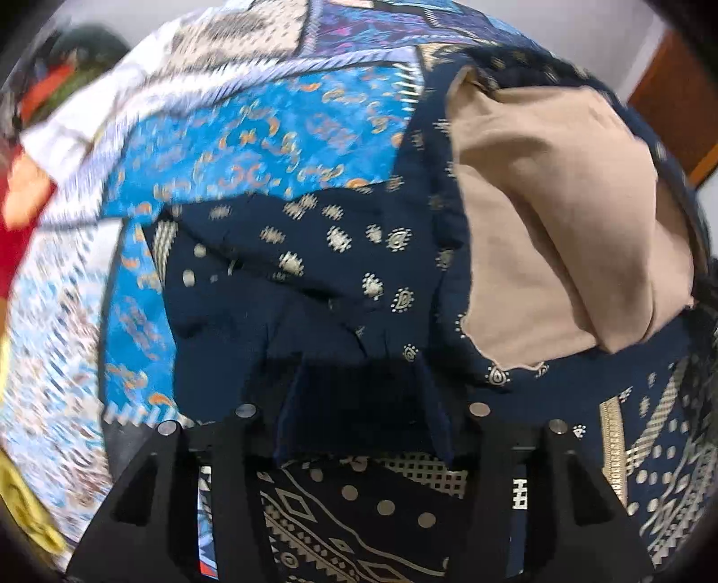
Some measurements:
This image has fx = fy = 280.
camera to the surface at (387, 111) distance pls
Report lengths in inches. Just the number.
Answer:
6.4
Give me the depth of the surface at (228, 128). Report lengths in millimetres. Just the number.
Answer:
171
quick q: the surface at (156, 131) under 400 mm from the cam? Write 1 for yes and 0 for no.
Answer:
1
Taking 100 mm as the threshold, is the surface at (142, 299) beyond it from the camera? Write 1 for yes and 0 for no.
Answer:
1
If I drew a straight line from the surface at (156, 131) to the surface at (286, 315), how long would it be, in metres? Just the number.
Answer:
0.216
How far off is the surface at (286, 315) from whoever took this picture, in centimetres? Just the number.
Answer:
12.3
